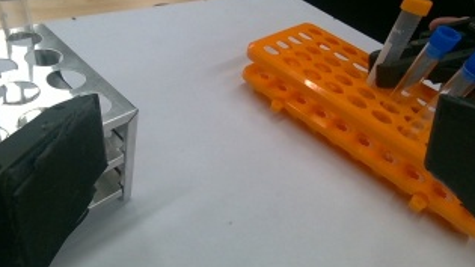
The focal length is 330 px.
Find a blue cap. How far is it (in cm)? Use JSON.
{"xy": [445, 36], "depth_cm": 21.8}
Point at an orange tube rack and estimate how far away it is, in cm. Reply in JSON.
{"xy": [306, 71], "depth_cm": 29.8}
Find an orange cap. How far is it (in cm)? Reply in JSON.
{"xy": [415, 5], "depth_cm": 25.8}
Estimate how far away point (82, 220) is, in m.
0.190
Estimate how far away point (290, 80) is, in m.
0.287
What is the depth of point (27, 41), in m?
0.187
